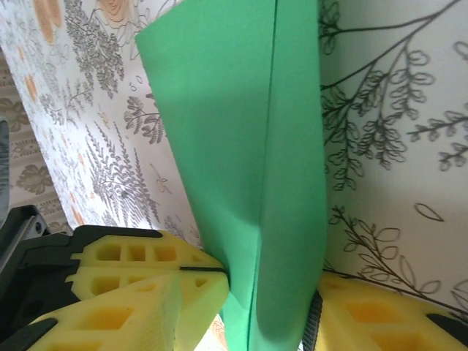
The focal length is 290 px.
How far does the hand need to go straight ahead to be even with the sheet at (256, 146)?
1.8 centimeters
Alignment to the sheet at (256, 146), two components please: lateral and vertical.
right by 0.5 centimeters / up by 4.1 centimeters
